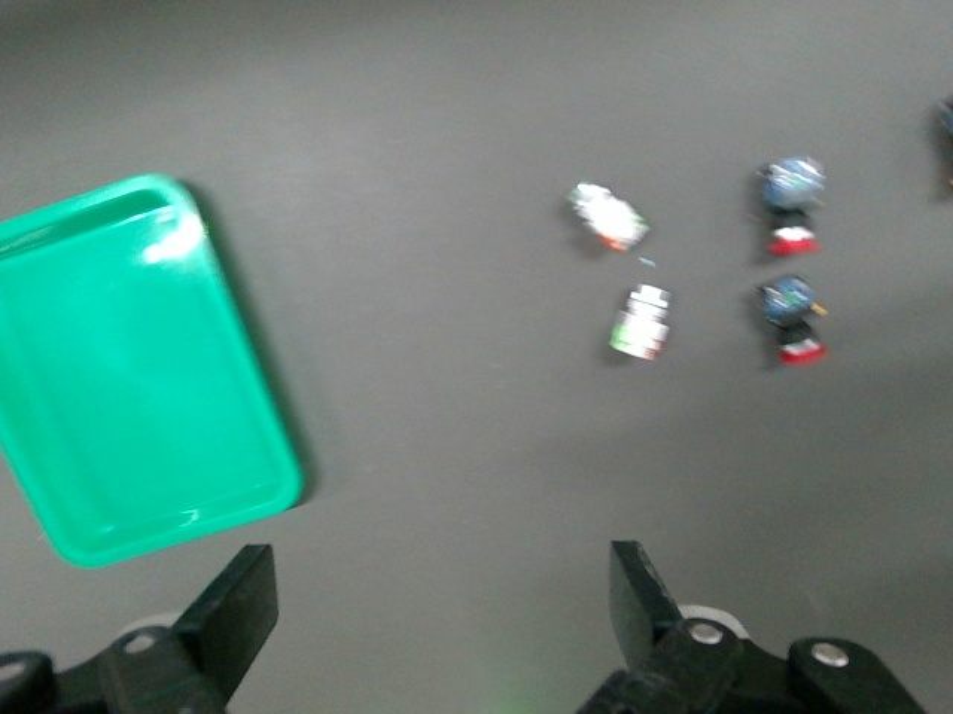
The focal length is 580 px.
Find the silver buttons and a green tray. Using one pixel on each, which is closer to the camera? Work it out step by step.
Silver buttons: at (706, 634), depth ~ 10.4 cm
Green tray: at (134, 374), depth ~ 56.3 cm
Depths: 10.4 < 56.3
Answer: silver buttons
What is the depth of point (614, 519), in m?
0.584
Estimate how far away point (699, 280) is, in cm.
53.4
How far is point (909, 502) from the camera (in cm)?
57.4
